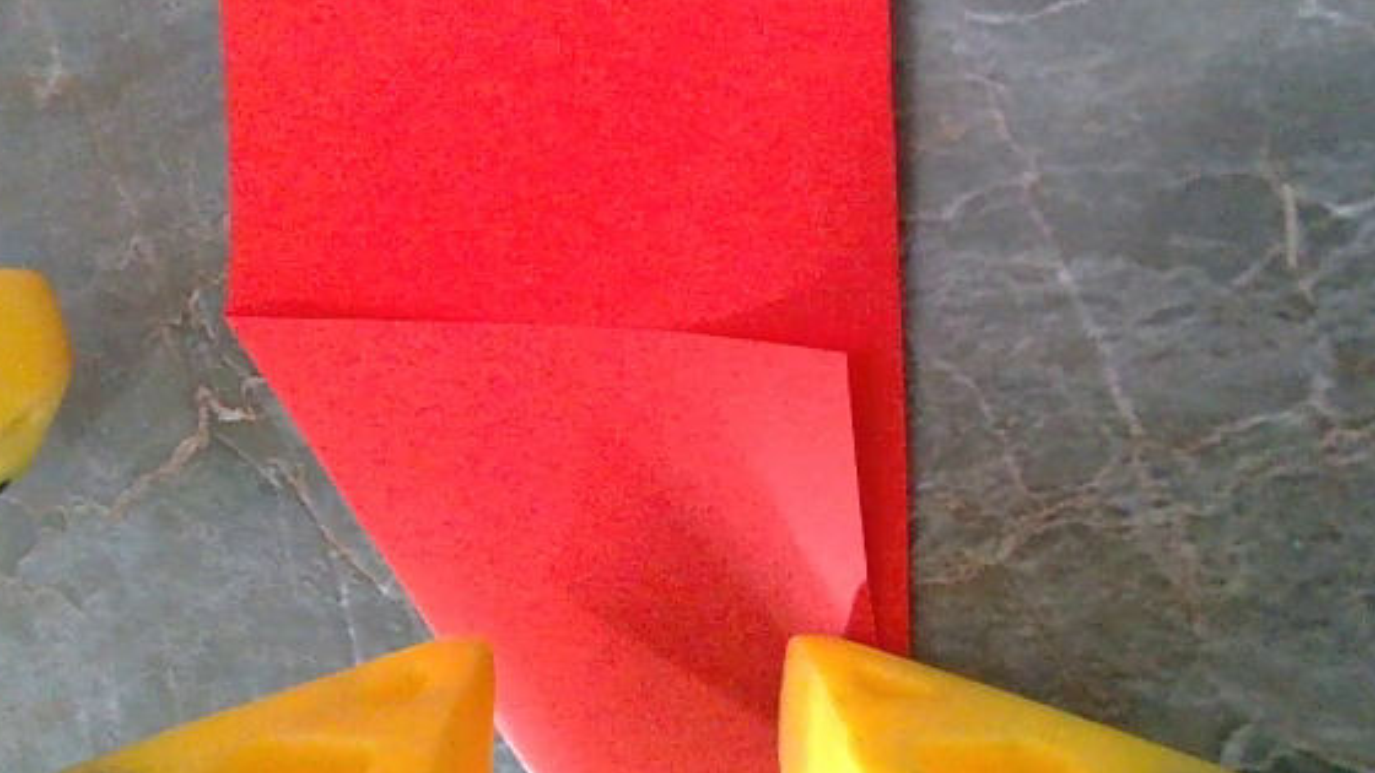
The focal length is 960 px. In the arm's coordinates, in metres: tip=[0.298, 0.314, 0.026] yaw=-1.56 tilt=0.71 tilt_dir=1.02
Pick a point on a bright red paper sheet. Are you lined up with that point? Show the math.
Bright red paper sheet: pixel (558, 35)
Going straight down, the gripper lands at: (675, 661)
Gap right in the image: about -0.014 m
Gap up in the image: about 0.064 m
Image right, in the arm's axes = (cos(yaw), sin(yaw)) = (cos(-1.56), sin(-1.56)) = (0.011, -1.000)
Image up, in the arm's axes = (-sin(yaw), cos(yaw)) = (1.000, 0.011)
Move = gap right * image right + gap up * image up = -0.014 * (0.011, -1.000) + 0.064 * (1.000, 0.011) = (0.064, 0.015) m
Goal = tip + move = (0.298, 0.314) + (0.064, 0.015) = (0.362, 0.329) m
Length of the move = sqrt(0.064^2 + 0.015^2) = 0.066 m
Lined up (within 0.02 m)? 0.066 >= 0.02, so no
